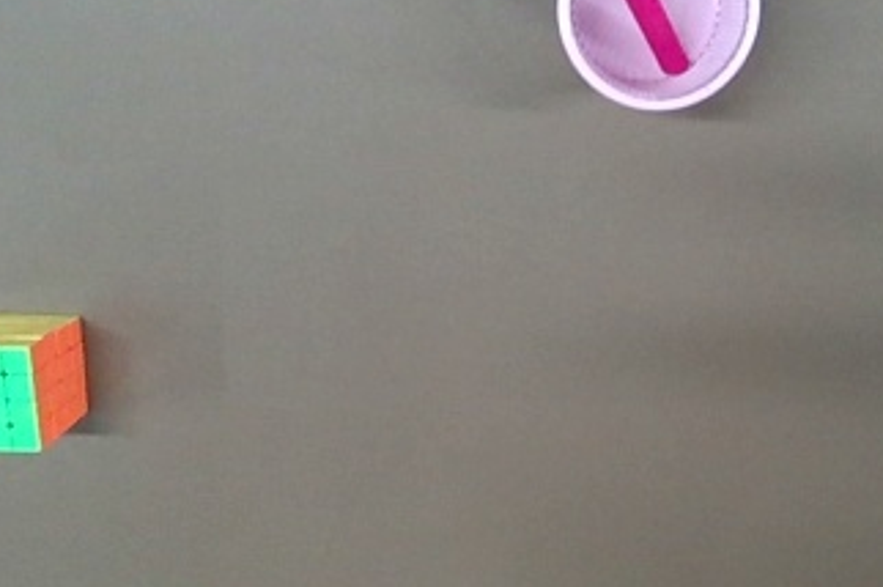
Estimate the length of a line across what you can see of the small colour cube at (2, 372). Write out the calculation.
True size ≈ 7.8 cm
Edge pixels: (2, 314), (2, 451)
Size in pixels = 451 − 314 = 137 px
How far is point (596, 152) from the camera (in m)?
0.582
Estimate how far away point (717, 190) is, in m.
0.587
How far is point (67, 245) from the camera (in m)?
0.592
